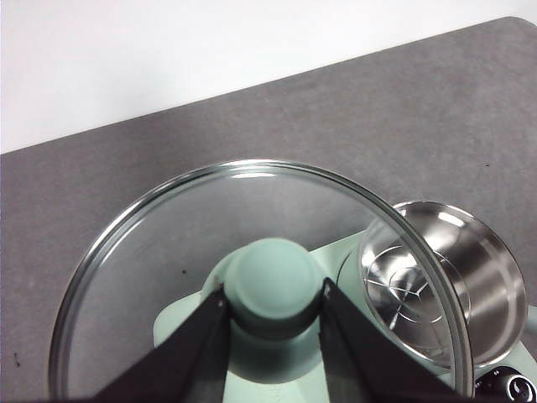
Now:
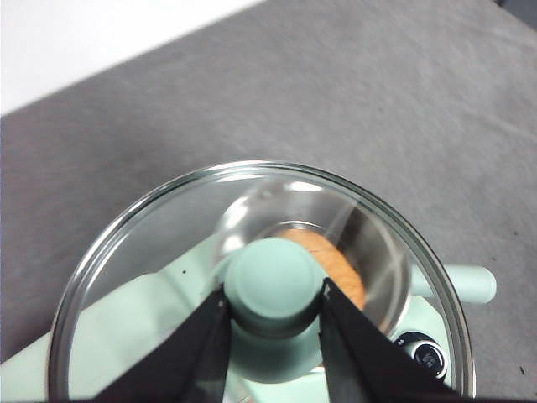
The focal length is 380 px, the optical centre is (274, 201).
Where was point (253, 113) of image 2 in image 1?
[372, 146]
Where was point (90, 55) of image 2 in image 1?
[244, 73]
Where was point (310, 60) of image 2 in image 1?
[426, 109]
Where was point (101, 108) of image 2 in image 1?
[245, 118]
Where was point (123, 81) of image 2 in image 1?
[265, 99]
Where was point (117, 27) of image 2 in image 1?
[273, 53]
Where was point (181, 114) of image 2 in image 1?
[310, 135]
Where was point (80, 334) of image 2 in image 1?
hidden
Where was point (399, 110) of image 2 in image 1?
[505, 168]
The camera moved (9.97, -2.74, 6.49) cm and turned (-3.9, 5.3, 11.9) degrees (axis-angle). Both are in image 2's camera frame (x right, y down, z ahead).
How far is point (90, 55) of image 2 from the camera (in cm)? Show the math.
In image 1: (244, 73)
Lens distortion: small
With the camera's turn undone = (244, 73) rotated by (3.9, -5.3, -11.9) degrees = (178, 55)
Parallax in x = 178 - 90 = 88 px
Pixels from centre = 178 - 274 = -96 px
Depth = (focal length * move right - pixels from centre * move ahead) / parallax = (380 * 9.97 - (-96) * 6.49) / 88 = (3788.6 - (-623.04)) / 88 = 4411.64 / 88 = 50.1 cm
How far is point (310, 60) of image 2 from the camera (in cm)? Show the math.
In image 1: (426, 109)
Lens distortion: small
With the camera's turn undone = (426, 109) rotated by (3.9, -5.3, -11.9) degrees = (365, 59)
Parallax in x = 365 - 310 = 55 px
Pixels from centre = 365 - 274 = 91 px
Depth = (focal length * move right - pixels from centre * move ahead) / parallax = (380 * 9.97 - 91 * 6.49) / 55 = (3788.6 - 590.59) / 55 = 3198.01 / 55 = 58.1 cm
